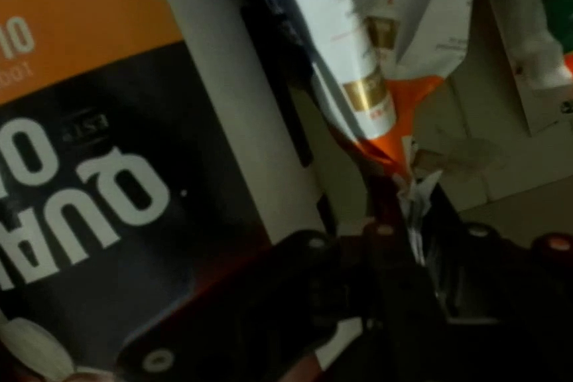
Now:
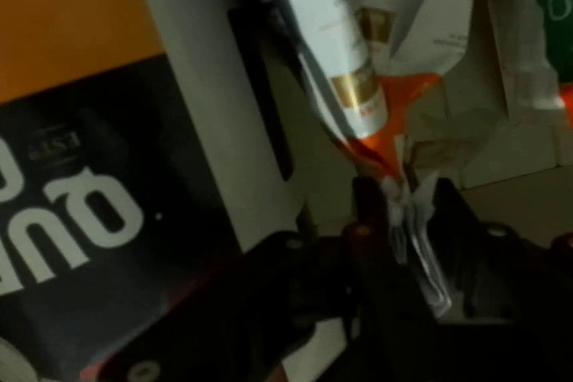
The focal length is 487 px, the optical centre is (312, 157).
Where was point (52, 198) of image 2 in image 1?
[84, 178]
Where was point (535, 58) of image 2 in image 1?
[538, 34]
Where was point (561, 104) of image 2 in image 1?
[568, 74]
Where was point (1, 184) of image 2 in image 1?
[38, 167]
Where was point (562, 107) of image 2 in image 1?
[570, 77]
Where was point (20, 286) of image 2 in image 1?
[56, 269]
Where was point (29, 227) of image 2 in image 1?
[64, 209]
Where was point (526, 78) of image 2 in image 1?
[532, 57]
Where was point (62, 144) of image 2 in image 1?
[93, 125]
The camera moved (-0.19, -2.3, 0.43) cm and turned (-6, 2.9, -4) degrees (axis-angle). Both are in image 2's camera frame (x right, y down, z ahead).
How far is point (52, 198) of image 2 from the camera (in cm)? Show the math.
In image 1: (84, 178)
Lens distortion: small
Without the rotation = (84, 178) rotated by (6, -2.9, 4) degrees = (53, 110)
Disparity in y = 110 - 198 = -88 px
Pixels from centre = 110 - 157 = -47 px
Depth = (focal length × move down - pixels from centre × move ahead) / disparity = (487 × (-2.3) - (-47) × 0.43) / (-88) = (-1120.1 - (-20.21)) / (-88) = -1099.89 / (-88) = 12.5 cm
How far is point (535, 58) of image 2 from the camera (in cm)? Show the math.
In image 1: (538, 34)
Lens distortion: small
Without the rotation = (538, 34) rotated by (6, -2.9, 4) degrees = (525, -3)
Disparity in y = -3 - 58 = -61 px
Pixels from centre = -3 - 157 = -160 px
Depth = (focal length × move down - pixels from centre × move ahead) / disparity = (487 × (-2.3) - (-160) × 0.43) / (-61) = (-1120.1 - (-68.8)) / (-61) = -1051.3 / (-61) = 17.2 cm
